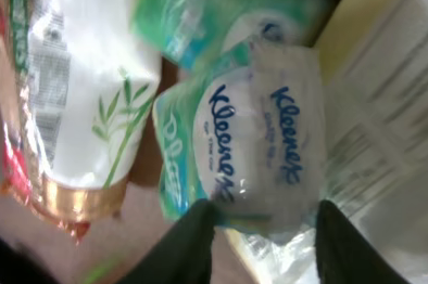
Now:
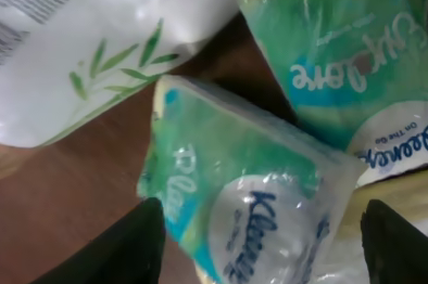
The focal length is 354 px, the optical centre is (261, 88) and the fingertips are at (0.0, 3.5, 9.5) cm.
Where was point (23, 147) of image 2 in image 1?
[97, 188]
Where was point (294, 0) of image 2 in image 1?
[145, 6]
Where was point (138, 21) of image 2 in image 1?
[108, 75]
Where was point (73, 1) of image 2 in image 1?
[70, 84]
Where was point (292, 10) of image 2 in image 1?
[146, 13]
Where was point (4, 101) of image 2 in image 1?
[69, 160]
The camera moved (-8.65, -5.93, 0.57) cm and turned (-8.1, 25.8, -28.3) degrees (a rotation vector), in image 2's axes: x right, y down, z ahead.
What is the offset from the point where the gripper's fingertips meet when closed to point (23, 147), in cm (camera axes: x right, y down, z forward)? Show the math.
Same point in image 1: (97, 188)
Lens distortion: small
Corrected for the turn = (97, 188) rotated by (8.1, -25.8, 28.3) degrees = (-192, -8)
Disparity in x = -192 - 23 = -215 px
Pixels from centre = -192 - 261 = -453 px
Depth = (focal length × move right - pixels from centre × move ahead) / disparity = (354 × (-8.65) - (-453) × 0.57) / (-215) = (-3062.1 - (-258.21)) / (-215) = -2803.89 / (-215) = 13.0 cm
Right of the camera ≈ -8.9 cm
Down from the camera ≈ 2.2 cm
From the fingertips = (right, down, depth) - fingertips = (-8.9, 2.2, 13.0) - (0.0, 3.5, 9.5) = (-8.9, -1.3, 3.5) cm
If I closed now, would that point be between the fingertips? no
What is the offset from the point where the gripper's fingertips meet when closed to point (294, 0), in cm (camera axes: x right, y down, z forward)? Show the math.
Same point in image 1: (145, 6)
Lens distortion: small
Corrected for the turn = (145, 6) rotated by (8.1, -25.8, 28.3) degrees = (9, -189)
Disparity in x = 9 - 294 = -285 px
Pixels from centre = 9 - 261 = -252 px
Depth = (focal length × move right - pixels from centre × move ahead) / disparity = (354 × (-8.65) - (-252) × 0.57) / (-285) = (-3062.1 - (-143.64)) / (-285) = -2918.46 / (-285) = 10.2 cm
Right of the camera = (x - centre x) × depth / focal length = (294 - 261) × 10.2 / 354 = 1.0 cm
Down from the camera = (y - centre y) × depth / focal length = (0 - 88) × 10.2 / 354 = -2.5 cm
From the fingertips = (right, down, depth) - fingertips = (1.0, -2.5, 10.2) - (0.0, 3.5, 9.5) = (1.0, -6.0, 0.7) cm
If I closed now, would that point be between the fingertips? no
